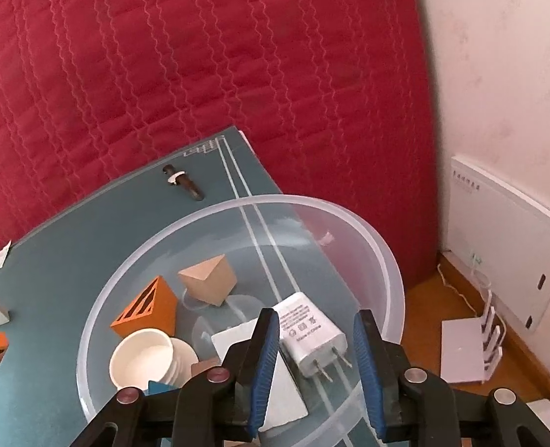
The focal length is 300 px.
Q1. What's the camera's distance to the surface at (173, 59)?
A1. 51.6 cm

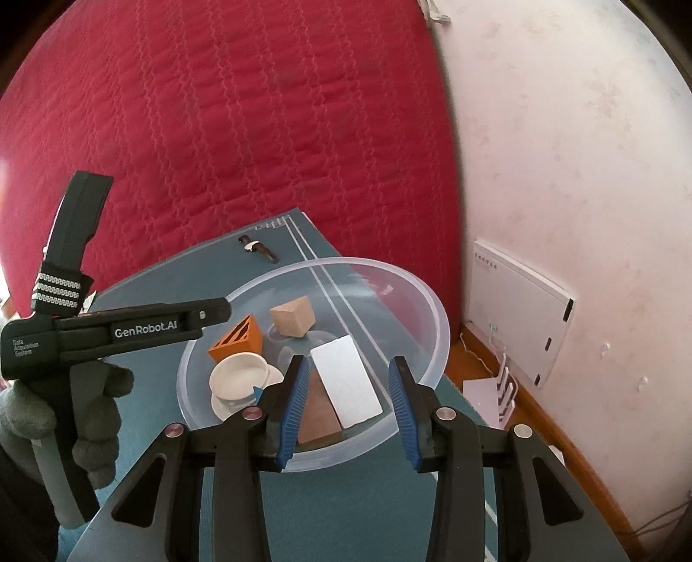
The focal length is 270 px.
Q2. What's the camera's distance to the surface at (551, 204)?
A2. 46.0 cm

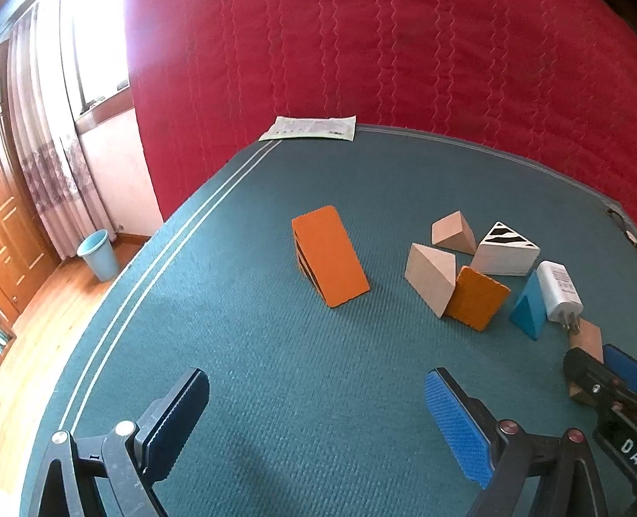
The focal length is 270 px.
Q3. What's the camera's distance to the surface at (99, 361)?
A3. 13.5 cm

